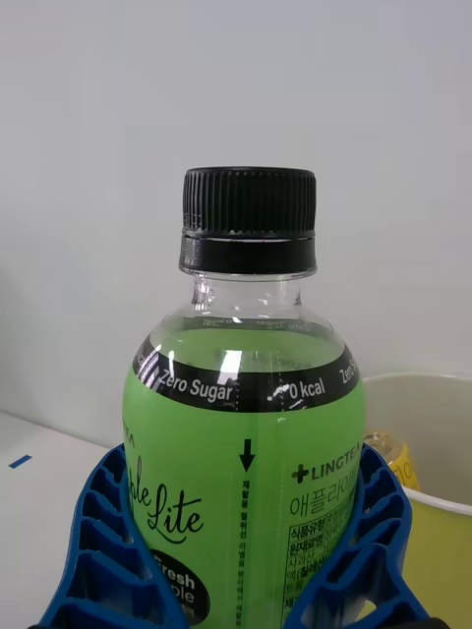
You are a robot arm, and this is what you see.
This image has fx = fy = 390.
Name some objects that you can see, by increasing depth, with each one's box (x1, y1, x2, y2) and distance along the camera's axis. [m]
- yellow bucket: [365, 373, 472, 629]; 0.401 m
- blue tape piece: [9, 455, 31, 469]; 0.673 m

